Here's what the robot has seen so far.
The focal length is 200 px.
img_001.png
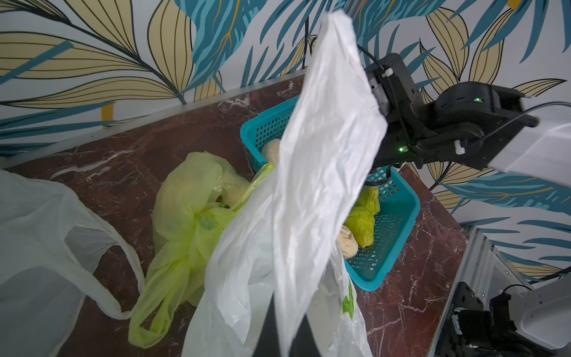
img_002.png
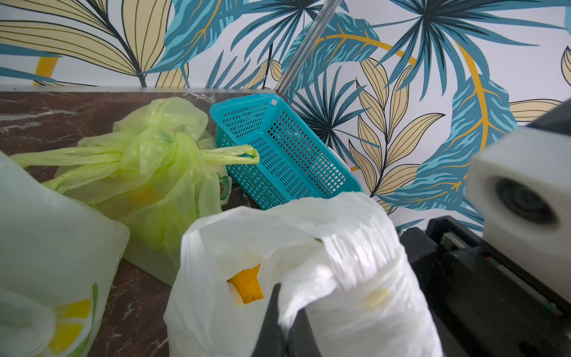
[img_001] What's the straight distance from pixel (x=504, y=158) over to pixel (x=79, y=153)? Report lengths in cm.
61
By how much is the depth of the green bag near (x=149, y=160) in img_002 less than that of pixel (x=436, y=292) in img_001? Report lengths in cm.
27
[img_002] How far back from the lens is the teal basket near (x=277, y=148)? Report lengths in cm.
59
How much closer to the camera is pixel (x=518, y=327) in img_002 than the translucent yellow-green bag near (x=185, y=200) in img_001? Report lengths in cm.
16
